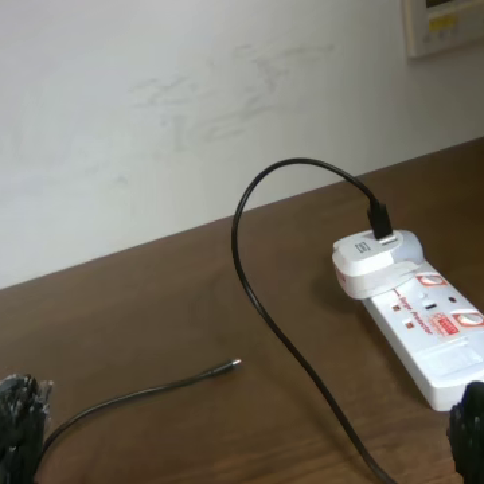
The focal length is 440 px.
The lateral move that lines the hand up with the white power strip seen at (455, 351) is 0.13 m right.
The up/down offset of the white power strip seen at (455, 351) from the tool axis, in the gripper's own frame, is 0.11 m down.
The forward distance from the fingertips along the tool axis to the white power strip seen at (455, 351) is 0.16 m.
